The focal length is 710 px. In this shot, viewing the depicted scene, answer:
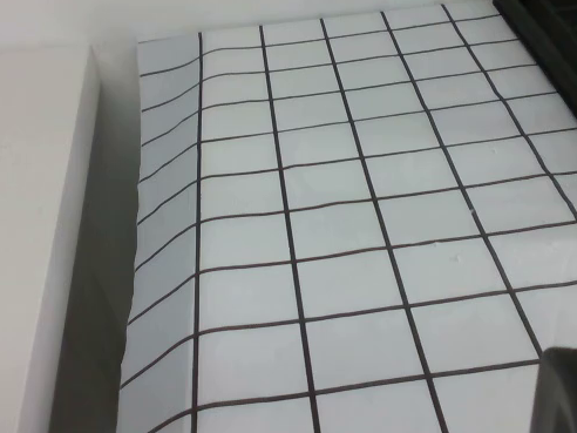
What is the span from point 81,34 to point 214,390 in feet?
1.269

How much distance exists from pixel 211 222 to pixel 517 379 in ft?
0.601

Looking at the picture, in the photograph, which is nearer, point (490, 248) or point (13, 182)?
point (490, 248)

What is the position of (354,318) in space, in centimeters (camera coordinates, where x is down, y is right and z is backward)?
(4.7, 3.1, -32.9)

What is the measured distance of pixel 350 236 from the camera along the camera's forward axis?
1.228ft

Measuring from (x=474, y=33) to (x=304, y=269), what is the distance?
28.5 cm

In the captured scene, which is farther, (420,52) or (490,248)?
(420,52)

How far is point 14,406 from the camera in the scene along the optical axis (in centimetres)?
32.7

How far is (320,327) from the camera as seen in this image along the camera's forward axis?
1.073 feet

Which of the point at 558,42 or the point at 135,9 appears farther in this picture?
the point at 135,9

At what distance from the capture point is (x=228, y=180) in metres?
0.427

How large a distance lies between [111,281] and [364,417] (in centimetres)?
49.0

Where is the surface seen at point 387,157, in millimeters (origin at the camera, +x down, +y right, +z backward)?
(-35, 60, -428)

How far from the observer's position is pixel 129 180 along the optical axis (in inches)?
26.90

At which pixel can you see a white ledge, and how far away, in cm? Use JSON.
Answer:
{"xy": [12, 258], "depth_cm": 40.2}

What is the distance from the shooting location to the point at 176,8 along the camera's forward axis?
584 millimetres

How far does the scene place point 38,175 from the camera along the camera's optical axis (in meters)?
0.462

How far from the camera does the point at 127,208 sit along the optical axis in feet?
2.303
